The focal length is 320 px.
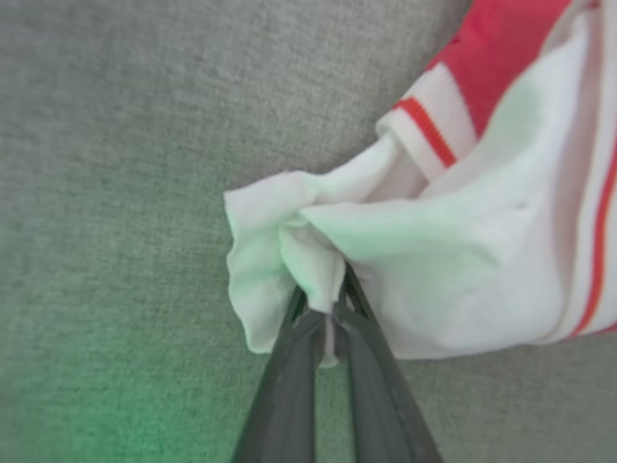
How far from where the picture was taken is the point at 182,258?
89mm

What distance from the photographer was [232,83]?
83 mm

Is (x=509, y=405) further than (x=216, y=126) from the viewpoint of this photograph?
Yes

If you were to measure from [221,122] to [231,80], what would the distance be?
0.037 ft

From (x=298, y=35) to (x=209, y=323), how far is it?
83mm

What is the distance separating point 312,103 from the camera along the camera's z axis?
0.086 metres

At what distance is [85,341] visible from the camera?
0.091 meters

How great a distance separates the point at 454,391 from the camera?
104mm

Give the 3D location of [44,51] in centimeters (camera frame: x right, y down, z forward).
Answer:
(-6.6, -4.5, 7.9)

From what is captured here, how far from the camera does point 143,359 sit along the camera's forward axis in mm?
93

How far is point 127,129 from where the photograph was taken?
83mm

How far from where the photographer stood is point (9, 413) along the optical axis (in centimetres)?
9.2

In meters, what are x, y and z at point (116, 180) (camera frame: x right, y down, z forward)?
(-0.049, -0.013, 0.084)

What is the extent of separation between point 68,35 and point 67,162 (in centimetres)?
3.2

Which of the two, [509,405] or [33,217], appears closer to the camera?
[33,217]

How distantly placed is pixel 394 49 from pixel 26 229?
11.0cm

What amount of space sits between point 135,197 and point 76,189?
0.015m

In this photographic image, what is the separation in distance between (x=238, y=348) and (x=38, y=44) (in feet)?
0.311

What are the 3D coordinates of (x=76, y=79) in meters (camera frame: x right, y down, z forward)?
(-0.058, -0.038, 0.080)

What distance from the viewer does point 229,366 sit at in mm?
96
